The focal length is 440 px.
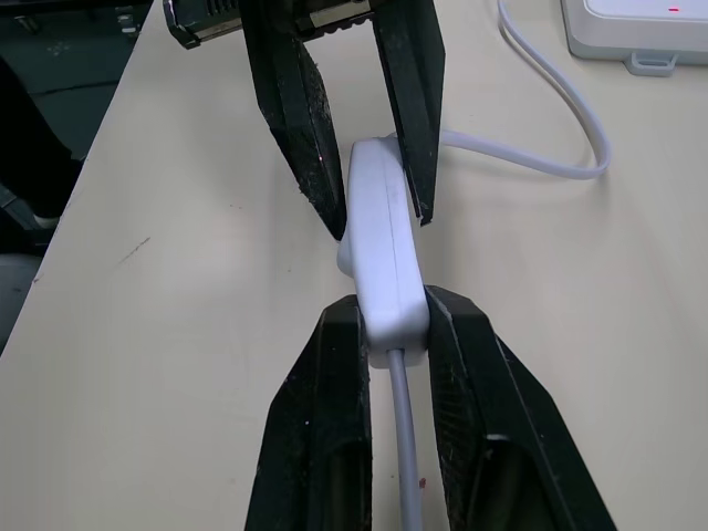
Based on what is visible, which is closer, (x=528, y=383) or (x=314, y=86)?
(x=528, y=383)

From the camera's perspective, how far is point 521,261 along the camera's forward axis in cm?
19.2

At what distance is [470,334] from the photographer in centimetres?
7.4

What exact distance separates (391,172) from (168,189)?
0.149 metres

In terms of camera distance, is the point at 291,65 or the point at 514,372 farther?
the point at 291,65

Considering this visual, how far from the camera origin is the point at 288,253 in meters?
0.195

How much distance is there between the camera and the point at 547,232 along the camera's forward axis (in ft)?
0.655

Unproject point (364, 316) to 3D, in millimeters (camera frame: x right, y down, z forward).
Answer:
(3, 10, 86)

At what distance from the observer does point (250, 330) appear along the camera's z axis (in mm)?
177

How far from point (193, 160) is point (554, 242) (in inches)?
7.09

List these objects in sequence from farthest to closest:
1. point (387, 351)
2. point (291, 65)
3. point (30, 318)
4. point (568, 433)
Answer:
point (30, 318) > point (291, 65) > point (387, 351) > point (568, 433)

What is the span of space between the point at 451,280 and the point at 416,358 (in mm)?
105

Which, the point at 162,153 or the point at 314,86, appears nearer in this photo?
the point at 314,86

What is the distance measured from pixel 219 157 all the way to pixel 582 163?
0.606 feet

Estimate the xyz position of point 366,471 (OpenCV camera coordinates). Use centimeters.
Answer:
(0.3, 3.0, 6.3)

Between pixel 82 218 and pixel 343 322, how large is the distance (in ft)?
0.595

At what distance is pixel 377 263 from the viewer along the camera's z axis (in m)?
0.090

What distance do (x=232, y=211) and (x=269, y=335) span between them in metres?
0.066

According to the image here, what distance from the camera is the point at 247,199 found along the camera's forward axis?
8.26 inches

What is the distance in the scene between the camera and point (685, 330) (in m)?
0.177

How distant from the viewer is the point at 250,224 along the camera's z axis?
0.203 m

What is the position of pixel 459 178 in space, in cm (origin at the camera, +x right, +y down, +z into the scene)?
(5.5, -4.3, 21.4)

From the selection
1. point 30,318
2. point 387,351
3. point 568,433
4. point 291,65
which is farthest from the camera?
point 30,318
